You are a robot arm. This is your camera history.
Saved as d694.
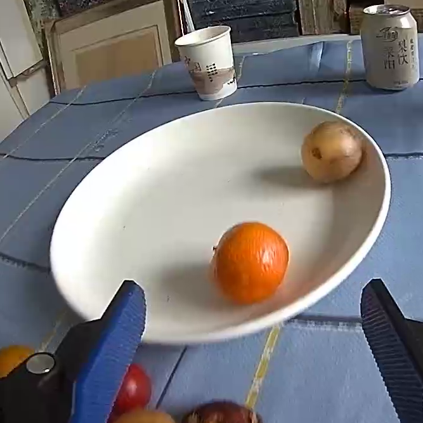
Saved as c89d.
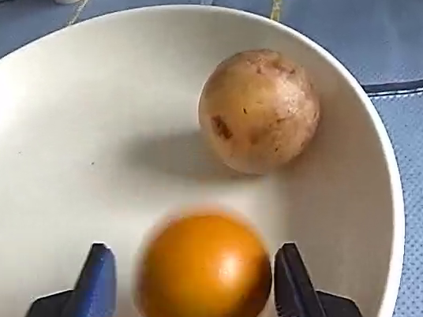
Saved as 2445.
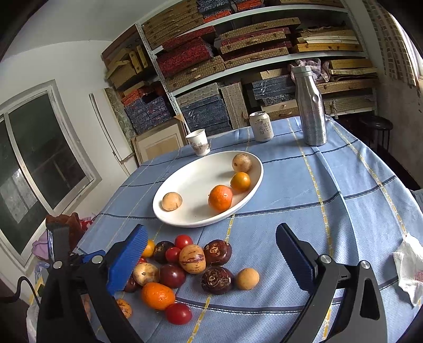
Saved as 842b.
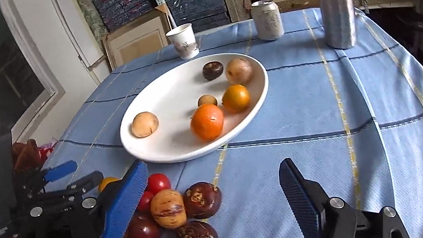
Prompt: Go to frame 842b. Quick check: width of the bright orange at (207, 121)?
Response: Something like 39 millimetres.

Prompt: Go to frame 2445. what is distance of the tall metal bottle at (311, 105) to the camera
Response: Estimated at 314 millimetres.

